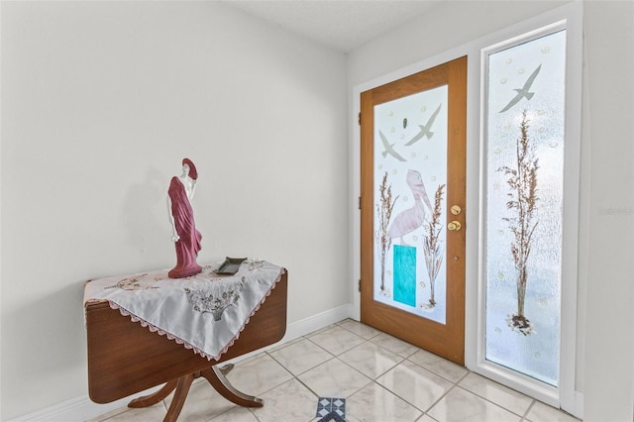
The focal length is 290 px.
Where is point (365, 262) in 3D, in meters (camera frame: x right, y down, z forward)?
(0.44, 0.46, 2.67)

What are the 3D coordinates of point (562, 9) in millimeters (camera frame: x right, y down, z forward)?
(1276, -1049, 1527)

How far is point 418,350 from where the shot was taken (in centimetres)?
222

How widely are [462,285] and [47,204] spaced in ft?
8.03

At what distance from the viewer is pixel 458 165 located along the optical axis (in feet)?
6.53

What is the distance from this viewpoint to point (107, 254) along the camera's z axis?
161 cm

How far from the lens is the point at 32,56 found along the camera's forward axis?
1402 mm

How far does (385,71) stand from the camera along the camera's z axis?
2.39 meters

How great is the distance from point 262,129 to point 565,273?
6.79ft

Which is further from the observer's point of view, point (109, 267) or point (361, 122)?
point (361, 122)

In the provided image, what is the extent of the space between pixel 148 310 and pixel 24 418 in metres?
0.86

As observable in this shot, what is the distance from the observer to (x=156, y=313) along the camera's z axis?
1.33 metres

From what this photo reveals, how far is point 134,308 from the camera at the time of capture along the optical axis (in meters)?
1.29

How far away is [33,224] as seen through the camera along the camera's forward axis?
1.43m

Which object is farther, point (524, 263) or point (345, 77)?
point (345, 77)

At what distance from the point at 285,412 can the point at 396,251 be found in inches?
55.1

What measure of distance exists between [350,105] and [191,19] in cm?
142

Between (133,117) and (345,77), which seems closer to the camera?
(133,117)

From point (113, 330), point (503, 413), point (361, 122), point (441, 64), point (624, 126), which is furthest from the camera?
point (361, 122)

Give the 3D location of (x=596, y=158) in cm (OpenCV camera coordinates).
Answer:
(71, -13, 74)

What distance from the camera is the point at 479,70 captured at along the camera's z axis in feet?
6.09

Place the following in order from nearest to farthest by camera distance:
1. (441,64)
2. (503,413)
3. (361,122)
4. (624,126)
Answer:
(624,126), (503,413), (441,64), (361,122)

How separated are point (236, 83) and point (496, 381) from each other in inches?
102
